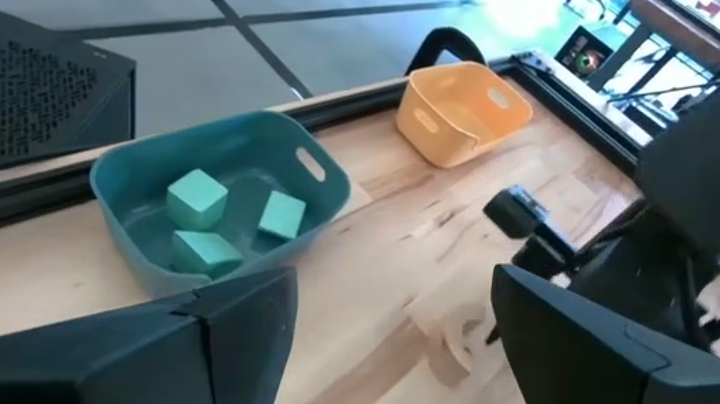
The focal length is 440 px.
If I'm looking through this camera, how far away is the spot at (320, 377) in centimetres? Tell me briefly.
28.7 cm.

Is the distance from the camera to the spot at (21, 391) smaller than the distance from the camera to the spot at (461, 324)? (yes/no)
Yes

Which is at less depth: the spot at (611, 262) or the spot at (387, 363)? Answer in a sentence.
The spot at (611, 262) is closer to the camera.

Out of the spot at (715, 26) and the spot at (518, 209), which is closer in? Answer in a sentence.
The spot at (518, 209) is closest.

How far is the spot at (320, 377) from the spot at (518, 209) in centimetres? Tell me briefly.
Somewhere around 16.9 cm.

